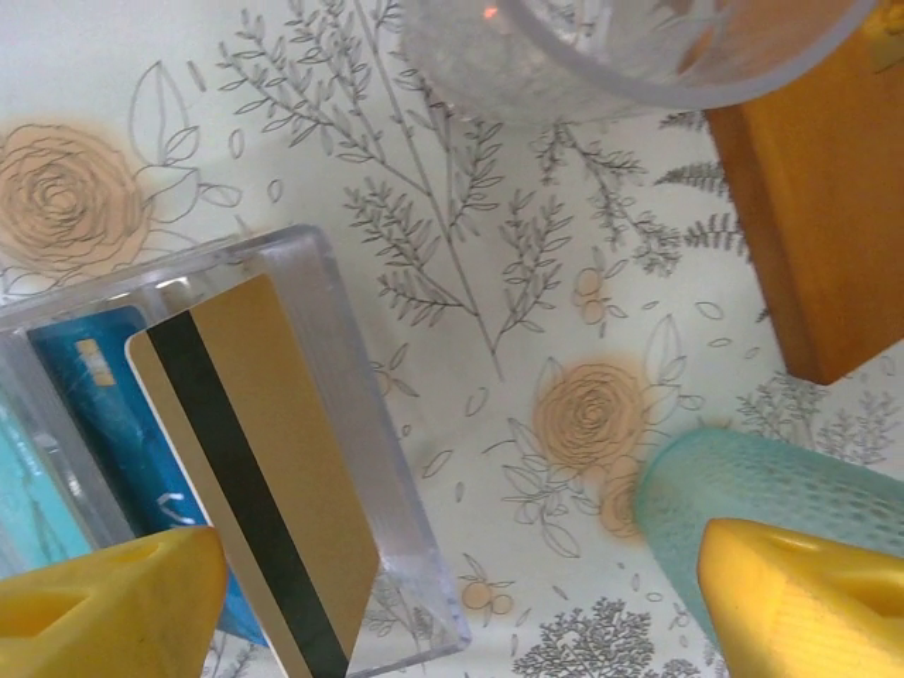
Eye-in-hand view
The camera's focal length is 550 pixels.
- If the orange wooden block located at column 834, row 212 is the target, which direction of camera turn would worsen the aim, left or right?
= left
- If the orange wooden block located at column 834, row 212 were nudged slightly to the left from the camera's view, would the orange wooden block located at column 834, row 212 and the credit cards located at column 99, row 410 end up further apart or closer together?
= closer together
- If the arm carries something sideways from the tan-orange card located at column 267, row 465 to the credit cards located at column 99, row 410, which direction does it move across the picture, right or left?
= left
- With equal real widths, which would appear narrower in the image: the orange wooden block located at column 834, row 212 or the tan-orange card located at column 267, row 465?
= the orange wooden block
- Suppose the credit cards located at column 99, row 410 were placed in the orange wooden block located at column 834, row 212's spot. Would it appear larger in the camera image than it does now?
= no
